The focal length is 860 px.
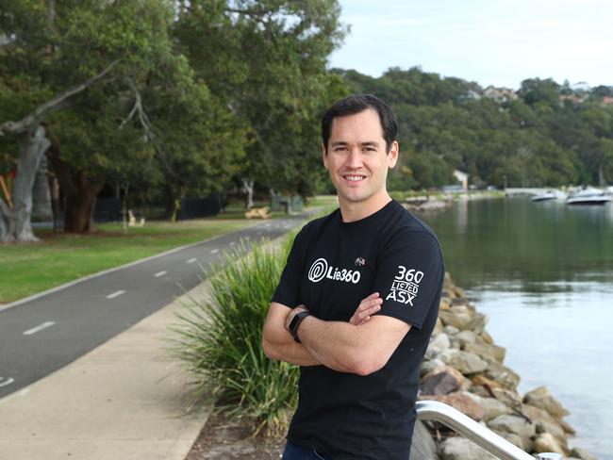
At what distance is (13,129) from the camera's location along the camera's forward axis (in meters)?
27.1

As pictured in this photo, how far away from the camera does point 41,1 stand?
25859mm

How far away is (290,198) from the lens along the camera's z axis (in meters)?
63.8

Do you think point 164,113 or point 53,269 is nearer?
point 53,269

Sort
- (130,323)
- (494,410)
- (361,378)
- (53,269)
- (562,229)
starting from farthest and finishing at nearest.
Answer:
(562,229) > (53,269) > (130,323) > (494,410) > (361,378)

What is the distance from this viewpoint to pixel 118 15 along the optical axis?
938 inches

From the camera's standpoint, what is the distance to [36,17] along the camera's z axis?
1002 inches

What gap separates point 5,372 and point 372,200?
726 cm

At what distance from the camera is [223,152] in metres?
34.8

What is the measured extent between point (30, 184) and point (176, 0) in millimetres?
8058

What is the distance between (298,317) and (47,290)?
561 inches

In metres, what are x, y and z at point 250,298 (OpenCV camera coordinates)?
(-0.47, 0.58, 7.25)

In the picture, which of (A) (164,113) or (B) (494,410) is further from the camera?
(A) (164,113)

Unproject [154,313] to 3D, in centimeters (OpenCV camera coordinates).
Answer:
(-235, 129, 1327)

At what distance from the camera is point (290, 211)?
2450 inches

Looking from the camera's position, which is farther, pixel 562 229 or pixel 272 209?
pixel 272 209

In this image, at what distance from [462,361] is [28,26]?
1961cm

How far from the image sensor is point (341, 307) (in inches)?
113

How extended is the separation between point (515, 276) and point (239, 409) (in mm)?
20555

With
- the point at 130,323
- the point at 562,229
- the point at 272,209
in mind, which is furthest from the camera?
the point at 272,209

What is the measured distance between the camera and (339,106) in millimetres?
2912

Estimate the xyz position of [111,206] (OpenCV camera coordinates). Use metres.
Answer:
(-10.86, -1.29, 47.97)

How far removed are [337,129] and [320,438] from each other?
1.03 m
